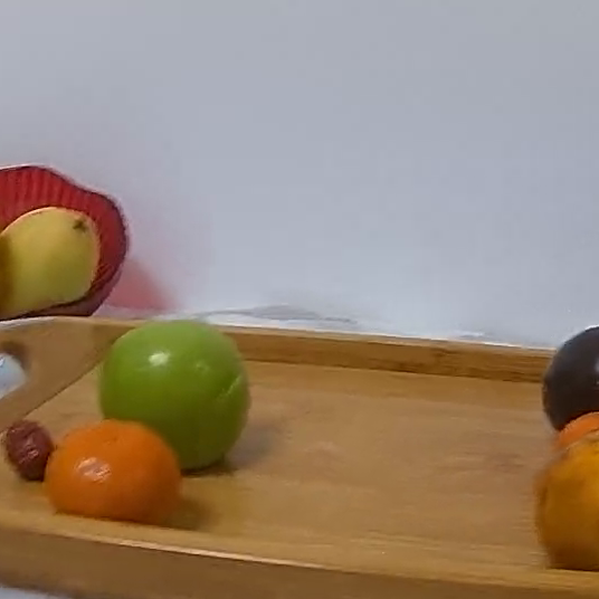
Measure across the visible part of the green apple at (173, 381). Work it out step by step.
Physical size: about 5.9 cm
Opposite edges: (115, 341), (242, 428)
Apparent size = sqrt((242 - 115)^2 + (428 - 341)^2) = 154 px
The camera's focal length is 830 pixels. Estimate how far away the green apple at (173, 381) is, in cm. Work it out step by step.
Depth = focal length * physical size / apparent size = 830 * 5.9 / 154 = 31.8 cm
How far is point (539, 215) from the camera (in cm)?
64.8
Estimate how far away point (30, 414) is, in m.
0.39
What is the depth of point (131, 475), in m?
0.25
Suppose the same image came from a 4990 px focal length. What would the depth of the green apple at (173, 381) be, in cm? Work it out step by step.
Depth = focal length * physical size / apparent size = 4990 * 5.9 / 154 = 191.2 cm
